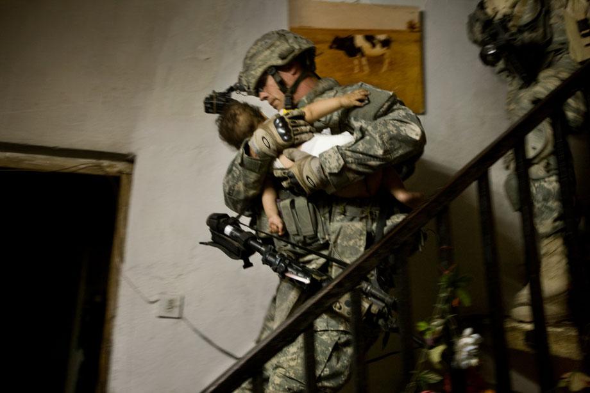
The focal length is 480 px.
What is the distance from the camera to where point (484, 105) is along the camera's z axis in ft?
8.67

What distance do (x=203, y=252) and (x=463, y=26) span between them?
1887 mm

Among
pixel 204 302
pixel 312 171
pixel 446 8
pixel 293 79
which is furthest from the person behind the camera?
pixel 446 8

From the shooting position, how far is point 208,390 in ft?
4.23

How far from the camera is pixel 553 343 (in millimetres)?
1611

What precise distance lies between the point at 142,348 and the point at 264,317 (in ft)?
1.85

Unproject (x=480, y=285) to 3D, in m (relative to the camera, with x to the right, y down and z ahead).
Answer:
(0.93, 0.45, 2.42)

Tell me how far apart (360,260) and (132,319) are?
4.32ft

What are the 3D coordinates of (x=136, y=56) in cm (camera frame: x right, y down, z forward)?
(-80, -70, 243)

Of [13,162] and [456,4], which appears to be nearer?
[13,162]

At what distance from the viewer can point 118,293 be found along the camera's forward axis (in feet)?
7.24

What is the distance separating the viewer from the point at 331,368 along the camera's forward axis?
1.56 meters

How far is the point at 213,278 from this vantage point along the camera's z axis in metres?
2.29

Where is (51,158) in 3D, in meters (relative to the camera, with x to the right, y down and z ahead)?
(-1.17, -0.18, 2.32)

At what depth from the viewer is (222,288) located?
2289mm

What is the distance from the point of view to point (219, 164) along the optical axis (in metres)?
2.40

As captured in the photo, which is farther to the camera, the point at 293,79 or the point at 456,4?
the point at 456,4

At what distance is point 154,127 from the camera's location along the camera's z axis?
2379mm

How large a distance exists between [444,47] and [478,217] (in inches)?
37.7

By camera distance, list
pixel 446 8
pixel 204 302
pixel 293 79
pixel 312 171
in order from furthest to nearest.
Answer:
pixel 446 8
pixel 204 302
pixel 293 79
pixel 312 171

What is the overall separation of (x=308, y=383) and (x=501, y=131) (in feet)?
6.27

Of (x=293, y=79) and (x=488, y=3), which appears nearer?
(x=293, y=79)

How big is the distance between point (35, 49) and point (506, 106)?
2378mm
